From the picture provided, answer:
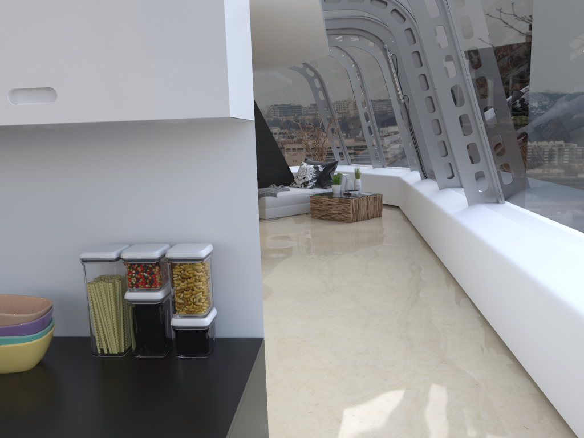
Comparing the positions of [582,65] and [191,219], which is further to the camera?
[582,65]

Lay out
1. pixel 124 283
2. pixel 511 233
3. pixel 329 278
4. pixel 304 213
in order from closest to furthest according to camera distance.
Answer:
pixel 124 283, pixel 511 233, pixel 329 278, pixel 304 213

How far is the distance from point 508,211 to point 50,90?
4207 millimetres

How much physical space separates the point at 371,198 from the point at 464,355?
219 inches

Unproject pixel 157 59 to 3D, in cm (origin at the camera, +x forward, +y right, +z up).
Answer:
(114, -30, 36)

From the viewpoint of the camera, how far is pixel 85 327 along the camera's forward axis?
164 cm

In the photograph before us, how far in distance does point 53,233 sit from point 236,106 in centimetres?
79

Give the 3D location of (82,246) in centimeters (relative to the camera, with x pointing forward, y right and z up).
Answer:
(160, -66, -9)

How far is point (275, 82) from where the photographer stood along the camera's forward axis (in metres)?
11.7

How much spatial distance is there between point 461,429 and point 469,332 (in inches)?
51.3

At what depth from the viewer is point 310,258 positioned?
6118 mm

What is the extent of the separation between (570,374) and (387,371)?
107cm

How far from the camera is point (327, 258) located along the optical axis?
20.1 ft

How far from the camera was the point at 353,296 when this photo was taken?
465 centimetres

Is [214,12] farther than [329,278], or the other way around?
[329,278]

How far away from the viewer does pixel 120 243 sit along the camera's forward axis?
1582 mm

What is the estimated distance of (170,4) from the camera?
3.66ft

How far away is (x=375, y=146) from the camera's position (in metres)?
11.0

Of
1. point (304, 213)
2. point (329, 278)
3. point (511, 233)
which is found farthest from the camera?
point (304, 213)

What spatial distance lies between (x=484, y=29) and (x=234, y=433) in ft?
12.7

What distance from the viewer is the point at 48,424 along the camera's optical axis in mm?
1129

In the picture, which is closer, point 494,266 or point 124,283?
point 124,283

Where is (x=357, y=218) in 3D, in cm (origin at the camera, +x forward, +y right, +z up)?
(854, 111, 1)
